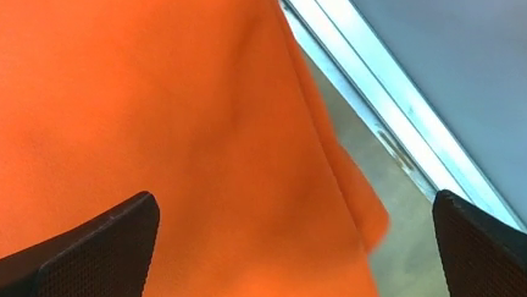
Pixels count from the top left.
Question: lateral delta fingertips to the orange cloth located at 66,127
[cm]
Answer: 8.3 cm left

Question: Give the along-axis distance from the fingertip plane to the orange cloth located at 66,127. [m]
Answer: ~0.034 m

